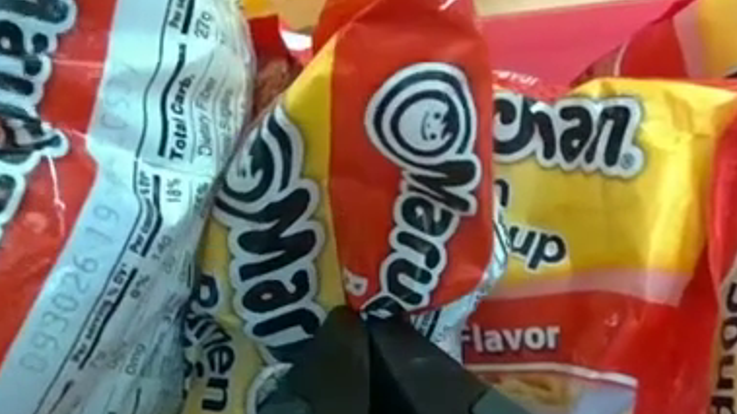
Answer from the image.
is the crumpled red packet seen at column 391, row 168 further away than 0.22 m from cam no
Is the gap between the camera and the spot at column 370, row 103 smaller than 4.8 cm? no
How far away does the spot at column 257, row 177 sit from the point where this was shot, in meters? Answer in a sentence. The distance between the lens and the spot at column 257, row 177 is 0.101 m.
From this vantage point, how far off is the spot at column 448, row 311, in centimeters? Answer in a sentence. The range from the camera to the spot at column 448, row 311 is 10.4 cm.
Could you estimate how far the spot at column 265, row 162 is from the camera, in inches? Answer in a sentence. From the lens, the spot at column 265, row 162 is about 4.0 in away.
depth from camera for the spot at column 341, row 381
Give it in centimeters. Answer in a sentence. Seen from the camera, the spot at column 341, row 381 lies at a depth of 7.5 cm.
